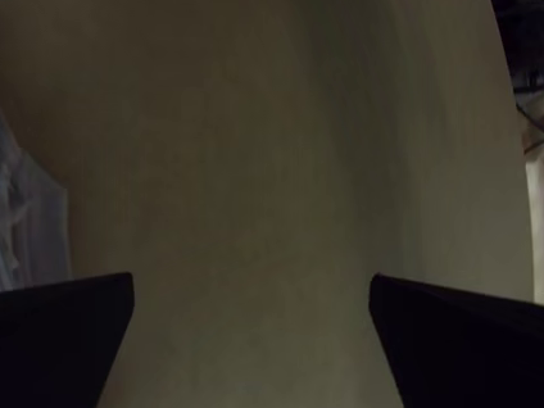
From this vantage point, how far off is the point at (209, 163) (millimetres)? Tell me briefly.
The point at (209, 163) is at a depth of 257 millimetres.
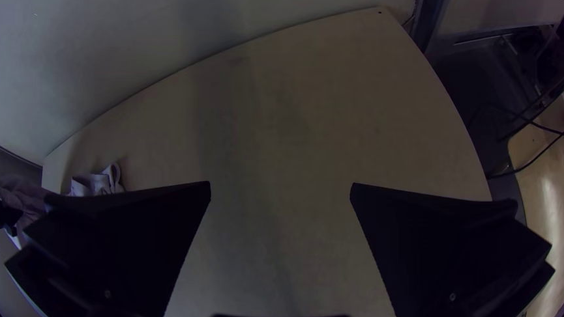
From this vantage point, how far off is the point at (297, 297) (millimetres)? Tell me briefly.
The point at (297, 297) is at a depth of 253 millimetres.
